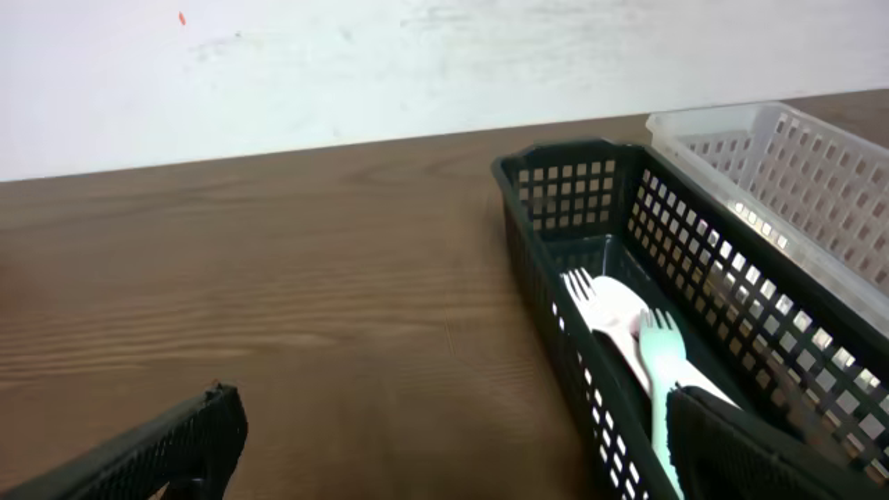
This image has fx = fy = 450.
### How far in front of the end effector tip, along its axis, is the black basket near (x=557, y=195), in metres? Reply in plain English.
The remaining forward travel before the fingers are even with the black basket near (x=557, y=195) is 0.285 m.

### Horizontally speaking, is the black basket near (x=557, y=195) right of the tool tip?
Yes.

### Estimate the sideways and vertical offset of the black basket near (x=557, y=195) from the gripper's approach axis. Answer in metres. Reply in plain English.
The in-plane displacement from the gripper axis to the black basket near (x=557, y=195) amounts to 0.090 m right and 0.051 m down.

